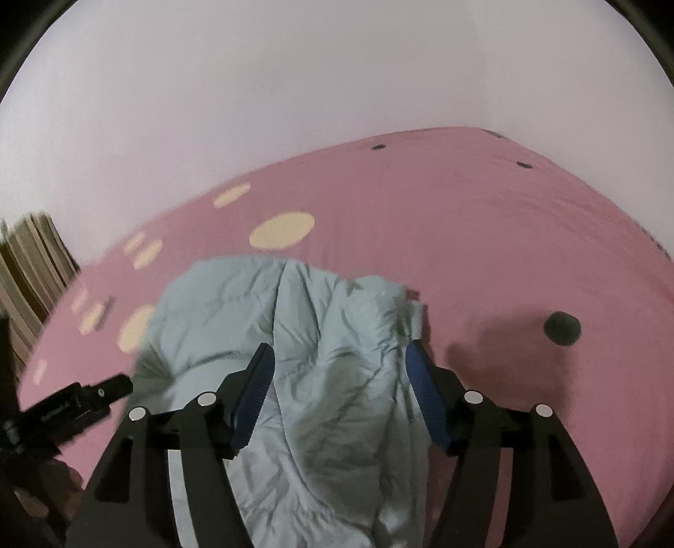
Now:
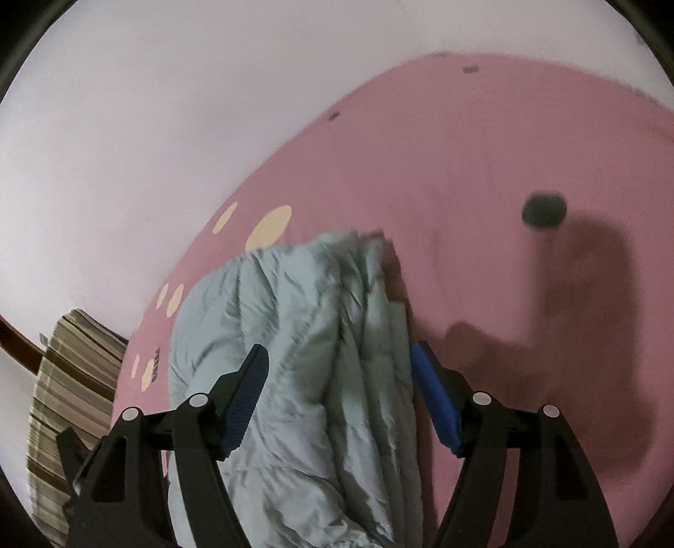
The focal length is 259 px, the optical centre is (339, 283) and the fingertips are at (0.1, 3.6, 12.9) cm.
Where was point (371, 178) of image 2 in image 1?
[412, 230]
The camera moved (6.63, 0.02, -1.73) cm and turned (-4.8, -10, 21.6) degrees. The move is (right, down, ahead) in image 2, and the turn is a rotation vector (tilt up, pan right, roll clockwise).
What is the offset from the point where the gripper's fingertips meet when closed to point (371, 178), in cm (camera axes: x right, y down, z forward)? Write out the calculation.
Match in image 1: (412, 230)
Lens distortion: small
With the camera's turn undone = (412, 230) rotated by (4.8, 10, -21.6) degrees = (433, 169)
Parallax in x = 433 - 371 = 62 px
Pixels from centre = 433 - 339 = 94 px
Depth = (focal length × move right - pixels from centre × move ahead) / parallax = (259 × 6.63 - 94 × (-1.73)) / 62 = (1717.17 - (-162.62)) / 62 = 1879.79 / 62 = 30.3 cm
Right of the camera ≈ 4.0 cm
Down from the camera ≈ -13.0 cm
From the fingertips = (right, down, depth) - fingertips = (4.0, -13.0, 30.3) - (0.1, 3.6, 12.9) = (3.9, -16.6, 17.4) cm
Between the fingers? no
